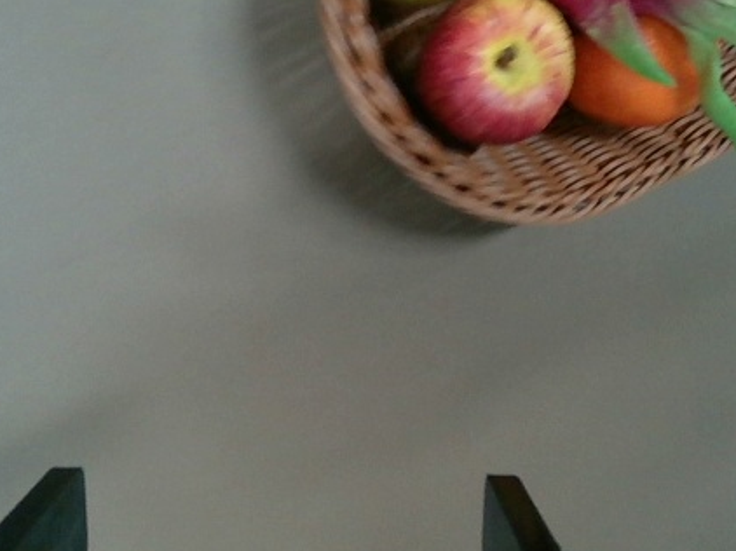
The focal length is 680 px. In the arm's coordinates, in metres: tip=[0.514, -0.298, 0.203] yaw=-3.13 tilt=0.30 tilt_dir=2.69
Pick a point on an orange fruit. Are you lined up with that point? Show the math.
Orange fruit: at (611, 93)
Going straight down, the gripper lands at: (205, 293)
Error right in the image ≈ 0.194 m
Error up in the image ≈ 0.100 m
Image right, in the arm's axes = (cos(yaw), sin(yaw)) = (cos(-3.13), sin(-3.13)) = (-1.000, -0.012)
Image up, in the arm's axes = (-sin(yaw), cos(yaw)) = (0.012, -1.000)
Move = error right × image right + error up × image up = 0.194 × (-1.000, -0.012) + 0.100 × (0.012, -1.000) = (-0.193, -0.102) m
New position = tip + move = (0.514, -0.298) + (-0.193, -0.102) = (0.321, -0.400) m
Length of the move = √((-0.193)² + (-0.102)²) = 0.218 m
Lined up (within 0.02 m)? 0.218 ≥ 0.02, so no
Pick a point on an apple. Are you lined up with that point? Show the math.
Apple: at (494, 75)
Going straight down, the gripper lands at: (205, 293)
Error right in the image ≈ 0.130 m
Error up in the image ≈ 0.108 m
Image right, in the arm's axes = (cos(yaw), sin(yaw)) = (cos(-3.13), sin(-3.13)) = (-1.000, -0.012)
Image up, in the arm's axes = (-sin(yaw), cos(yaw)) = (0.012, -1.000)
Move = error right × image right + error up × image up = 0.130 × (-1.000, -0.012) + 0.108 × (0.012, -1.000) = (-0.129, -0.110) m
New position = tip + move = (0.514, -0.298) + (-0.129, -0.110) = (0.385, -0.408) m
Length of the move = √((-0.129)² + (-0.110)²) = 0.170 m
Lined up (within 0.02 m)? 0.170 ≥ 0.02, so no
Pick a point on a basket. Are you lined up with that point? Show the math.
Basket: at (579, 170)
Going straight down, the gripper lands at: (205, 293)
Error right in the image ≈ 0.193 m
Error up in the image ≈ 0.062 m
Image right, in the arm's axes = (cos(yaw), sin(yaw)) = (cos(-3.13), sin(-3.13)) = (-1.000, -0.012)
Image up, in the arm's axes = (-sin(yaw), cos(yaw)) = (0.012, -1.000)
Move = error right × image right + error up × image up = 0.193 × (-1.000, -0.012) + 0.062 × (0.012, -1.000) = (-0.192, -0.064) m
New position = tip + move = (0.514, -0.298) + (-0.192, -0.064) = (0.322, -0.362) m
Length of the move = √((-0.192)² + (-0.064)²) = 0.202 m
Lined up (within 0.02 m)? 0.202 ≥ 0.02, so no
